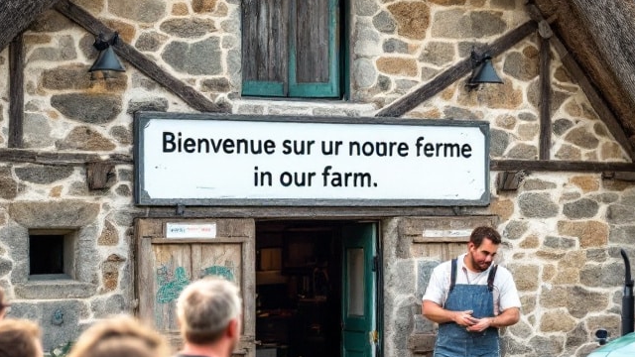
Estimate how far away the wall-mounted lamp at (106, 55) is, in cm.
972.7
